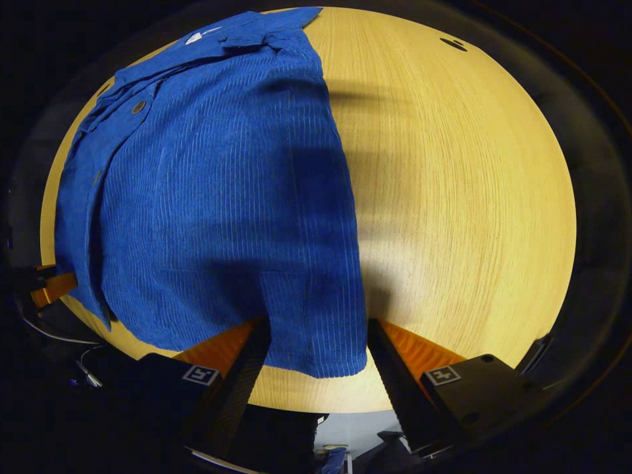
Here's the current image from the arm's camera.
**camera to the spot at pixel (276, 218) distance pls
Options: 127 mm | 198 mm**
127 mm

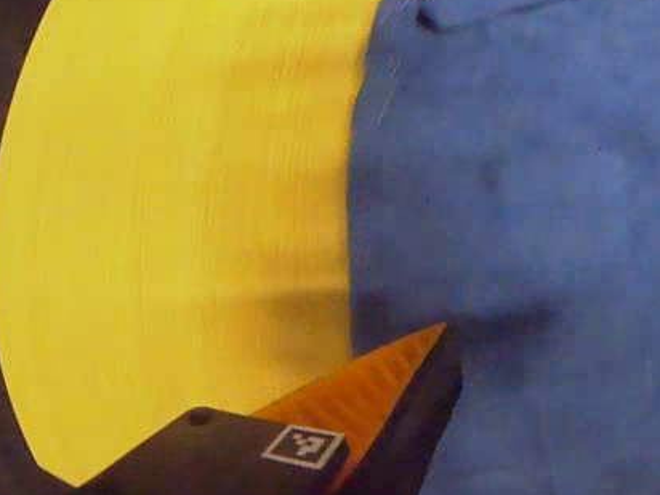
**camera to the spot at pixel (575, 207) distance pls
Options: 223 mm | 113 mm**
223 mm

